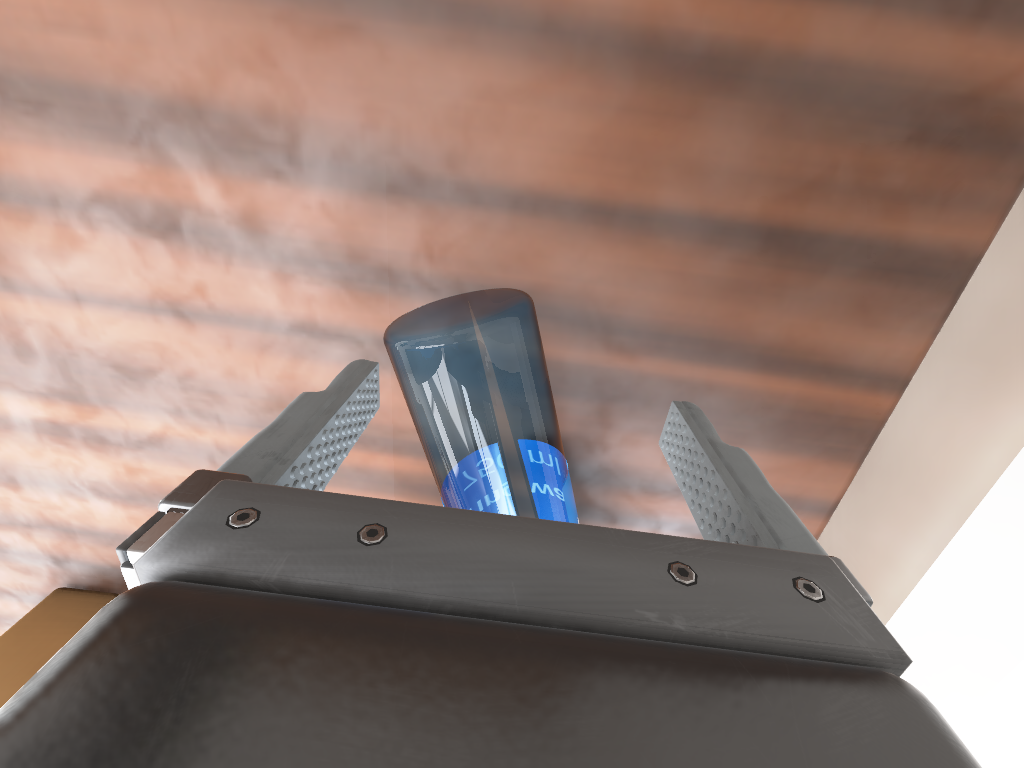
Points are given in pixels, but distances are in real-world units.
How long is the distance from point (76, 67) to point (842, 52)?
310 mm

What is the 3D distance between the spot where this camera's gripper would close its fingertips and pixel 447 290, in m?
0.081

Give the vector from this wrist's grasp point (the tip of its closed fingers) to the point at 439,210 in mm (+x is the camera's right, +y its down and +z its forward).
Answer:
(-38, -87, 32)

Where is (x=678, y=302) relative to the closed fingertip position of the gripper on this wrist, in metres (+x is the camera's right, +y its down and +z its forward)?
(0.077, -0.048, 0.044)

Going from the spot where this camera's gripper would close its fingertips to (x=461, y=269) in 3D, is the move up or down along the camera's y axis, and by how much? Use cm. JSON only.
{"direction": "up", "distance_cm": 6.3}

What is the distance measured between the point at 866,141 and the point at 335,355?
26.2 centimetres

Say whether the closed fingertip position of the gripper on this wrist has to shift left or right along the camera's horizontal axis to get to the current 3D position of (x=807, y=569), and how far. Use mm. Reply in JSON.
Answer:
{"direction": "right", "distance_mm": 47}

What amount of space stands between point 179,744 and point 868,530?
0.695 metres

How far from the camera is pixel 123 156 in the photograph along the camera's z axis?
19.2cm

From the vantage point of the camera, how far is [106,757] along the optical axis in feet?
0.130

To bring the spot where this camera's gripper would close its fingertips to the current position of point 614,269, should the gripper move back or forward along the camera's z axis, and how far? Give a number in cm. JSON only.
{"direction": "forward", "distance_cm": 3.9}

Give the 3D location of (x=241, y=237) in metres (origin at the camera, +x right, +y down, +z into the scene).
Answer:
(-0.131, -0.071, 0.205)

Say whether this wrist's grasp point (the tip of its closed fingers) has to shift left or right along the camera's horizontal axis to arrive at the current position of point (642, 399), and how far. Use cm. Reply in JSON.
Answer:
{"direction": "right", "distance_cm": 6.7}

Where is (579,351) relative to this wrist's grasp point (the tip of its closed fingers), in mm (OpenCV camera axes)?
(31, -25, 58)

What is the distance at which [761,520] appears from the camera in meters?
0.103

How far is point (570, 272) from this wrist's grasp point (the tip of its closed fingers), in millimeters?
77

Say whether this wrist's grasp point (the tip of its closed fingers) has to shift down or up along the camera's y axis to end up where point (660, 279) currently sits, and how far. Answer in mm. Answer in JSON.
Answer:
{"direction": "up", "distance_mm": 58}

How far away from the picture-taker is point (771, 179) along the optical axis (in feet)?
0.600

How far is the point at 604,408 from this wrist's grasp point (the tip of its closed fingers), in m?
0.086

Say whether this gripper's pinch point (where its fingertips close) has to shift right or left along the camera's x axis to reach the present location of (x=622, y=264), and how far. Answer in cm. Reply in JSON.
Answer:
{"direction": "right", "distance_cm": 4.8}
